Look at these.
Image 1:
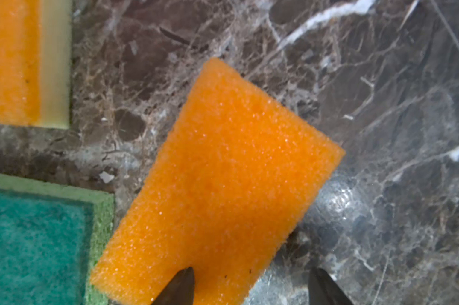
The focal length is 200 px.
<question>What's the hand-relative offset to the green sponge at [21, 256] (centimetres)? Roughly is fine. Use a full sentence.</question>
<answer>The TCP reaches the green sponge at [21, 256] after a tool-frame translation of 11 centimetres to the left, 1 centimetre up and 1 centimetre forward.</answer>
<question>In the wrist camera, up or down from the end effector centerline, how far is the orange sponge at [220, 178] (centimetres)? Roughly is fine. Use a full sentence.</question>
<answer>For the arm to point straight at the orange sponge at [220, 178], its up/down shift in the gripper's own frame is 4 centimetres up.</answer>
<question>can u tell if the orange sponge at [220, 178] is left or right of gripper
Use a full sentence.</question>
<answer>To bring the tool in line with the orange sponge at [220, 178], nudge it left.</answer>
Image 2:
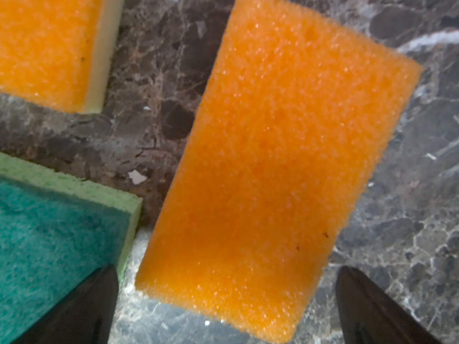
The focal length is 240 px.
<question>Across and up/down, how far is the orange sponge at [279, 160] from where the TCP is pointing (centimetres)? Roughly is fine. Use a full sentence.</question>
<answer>Relative to where the gripper currently aims, the orange sponge at [279, 160] lies 2 centimetres to the right and 4 centimetres up.</answer>
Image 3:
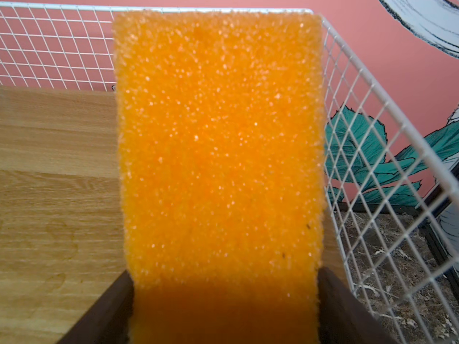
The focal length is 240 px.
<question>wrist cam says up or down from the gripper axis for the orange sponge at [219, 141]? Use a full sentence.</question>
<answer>Per the wrist feed, pointing the jaws at the orange sponge at [219, 141] needs a move up.</answer>
